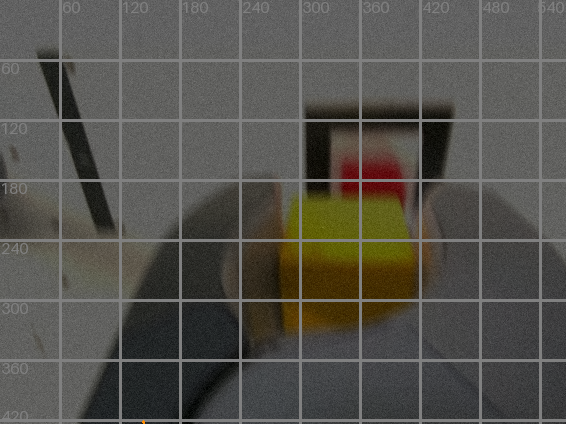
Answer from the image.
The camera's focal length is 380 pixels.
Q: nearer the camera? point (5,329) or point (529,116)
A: point (529,116)
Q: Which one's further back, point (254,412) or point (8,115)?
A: point (8,115)
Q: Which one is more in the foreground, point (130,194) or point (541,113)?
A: point (541,113)
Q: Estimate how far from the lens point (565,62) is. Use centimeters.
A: 22.5 centimeters
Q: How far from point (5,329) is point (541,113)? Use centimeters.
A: 55.6 centimeters
